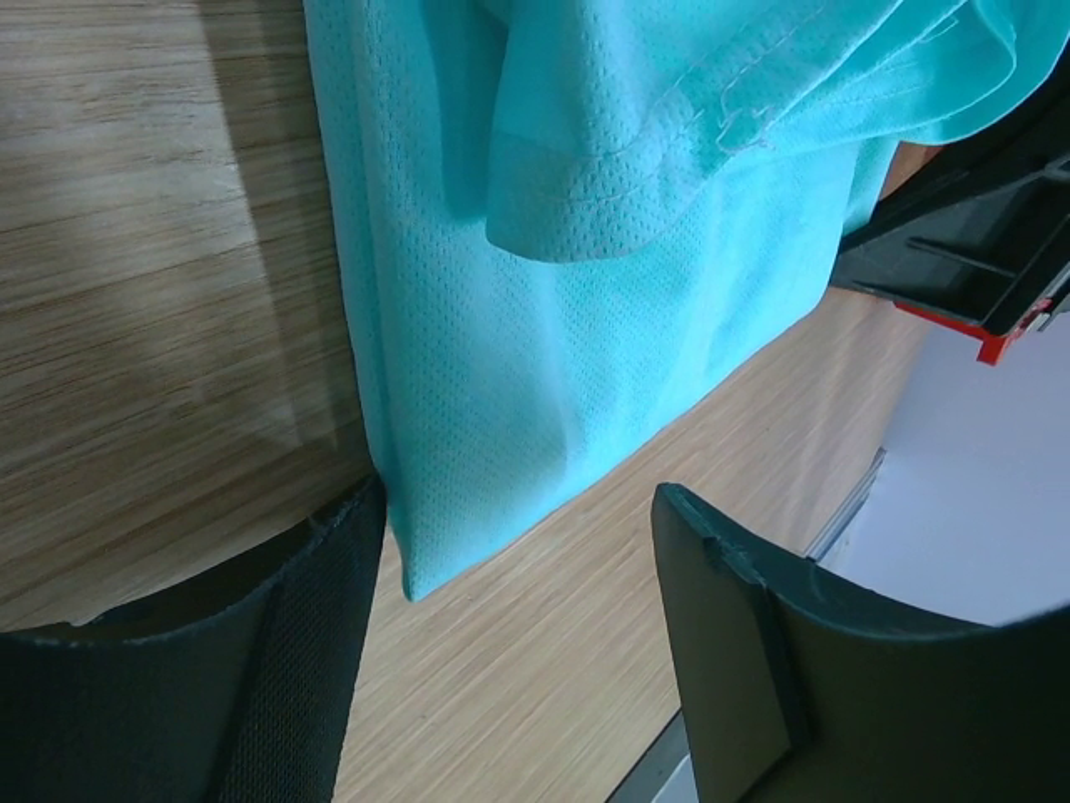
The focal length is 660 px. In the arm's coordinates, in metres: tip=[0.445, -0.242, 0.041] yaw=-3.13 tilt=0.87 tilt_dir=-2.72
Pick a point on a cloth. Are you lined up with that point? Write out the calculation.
Cloth: at (596, 196)
Where the gripper would land if lowered vertically: (507, 476)
Offset right in the picture ≈ 0.000 m
Offset up in the picture ≈ 0.068 m
Picture right, in the arm's axes = (cos(yaw), sin(yaw)) = (cos(-3.13), sin(-3.13)) = (-1.000, -0.012)
Picture up, in the arm's axes = (-sin(yaw), cos(yaw)) = (0.012, -1.000)
Move = offset right × picture right + offset up × picture up = 0.000 × (-1.000, -0.012) + 0.068 × (0.012, -1.000) = (0.001, -0.068) m
Target = tip + move = (0.445, -0.242) + (0.001, -0.068) = (0.446, -0.310) m
Length of the move = √(0.001² + (-0.068)²) = 0.068 m
Lined up (within 0.02 m)? 0.068 ≥ 0.02, so no
